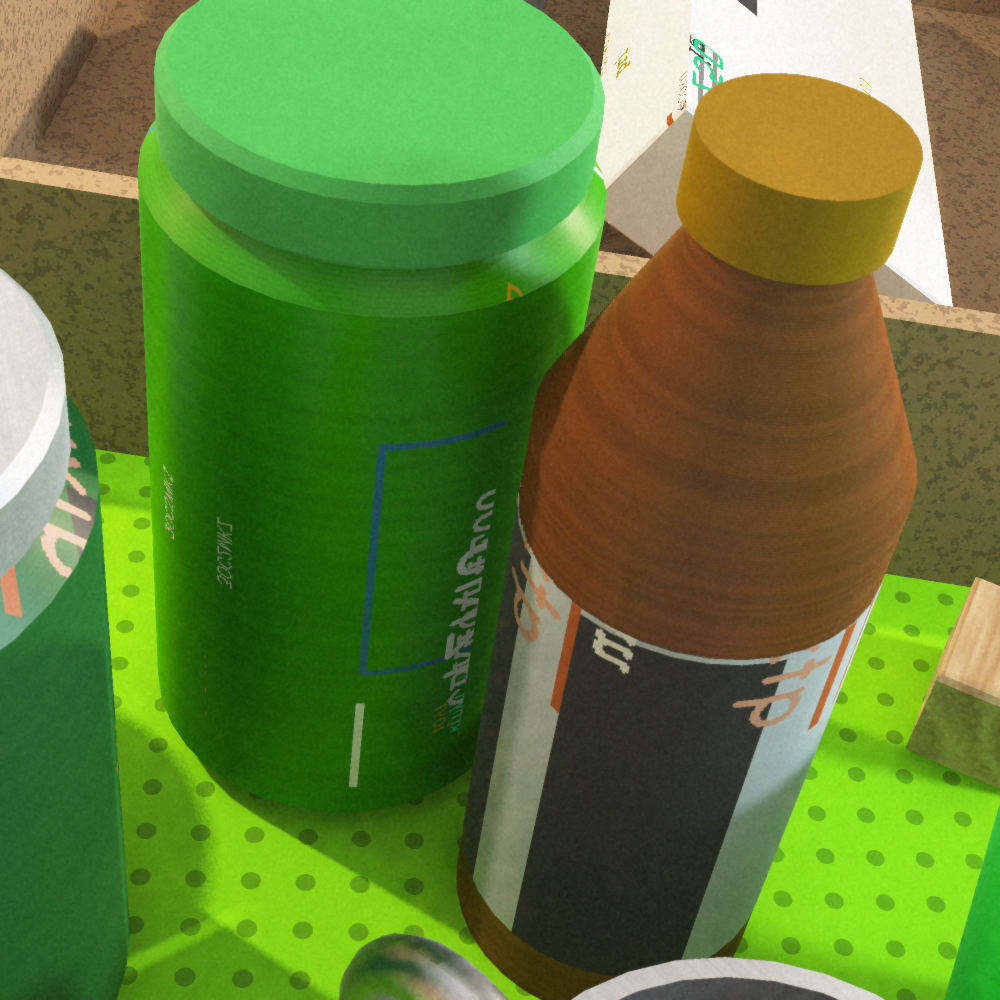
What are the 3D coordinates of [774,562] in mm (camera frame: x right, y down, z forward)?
(38, 9, 237)

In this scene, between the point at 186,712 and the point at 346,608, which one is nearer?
the point at 346,608

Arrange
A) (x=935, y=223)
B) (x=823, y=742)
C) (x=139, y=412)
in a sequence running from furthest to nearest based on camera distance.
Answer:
1. (x=935, y=223)
2. (x=139, y=412)
3. (x=823, y=742)

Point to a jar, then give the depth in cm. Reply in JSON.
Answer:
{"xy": [351, 369], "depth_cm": 26.1}

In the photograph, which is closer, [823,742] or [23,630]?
[23,630]

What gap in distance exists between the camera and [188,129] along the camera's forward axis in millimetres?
251

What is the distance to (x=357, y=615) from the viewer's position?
300 millimetres

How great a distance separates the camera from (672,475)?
235mm

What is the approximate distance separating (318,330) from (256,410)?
0.072 ft

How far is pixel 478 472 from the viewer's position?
284mm

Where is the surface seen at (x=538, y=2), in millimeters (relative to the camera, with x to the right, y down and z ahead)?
(11, -147, 506)

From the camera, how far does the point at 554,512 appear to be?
0.820 feet

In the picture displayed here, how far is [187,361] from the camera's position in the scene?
0.275m

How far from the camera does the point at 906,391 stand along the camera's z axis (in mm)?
376

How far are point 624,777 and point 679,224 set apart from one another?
0.628 feet

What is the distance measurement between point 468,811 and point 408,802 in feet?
0.108

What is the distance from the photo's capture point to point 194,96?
10.01 inches

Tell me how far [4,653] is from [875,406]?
4.76 inches
